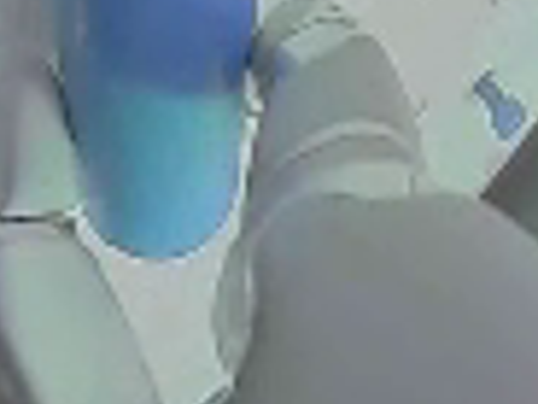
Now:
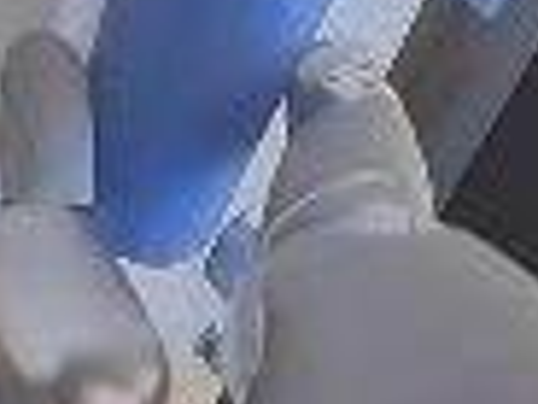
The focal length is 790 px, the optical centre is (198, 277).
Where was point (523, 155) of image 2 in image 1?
out of view
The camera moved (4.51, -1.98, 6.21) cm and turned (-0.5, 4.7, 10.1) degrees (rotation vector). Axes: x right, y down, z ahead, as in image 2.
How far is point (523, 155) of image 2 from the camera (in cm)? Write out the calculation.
Same point in image 1: out of view, so can't triangulate
Depth ≈ 65.6 cm
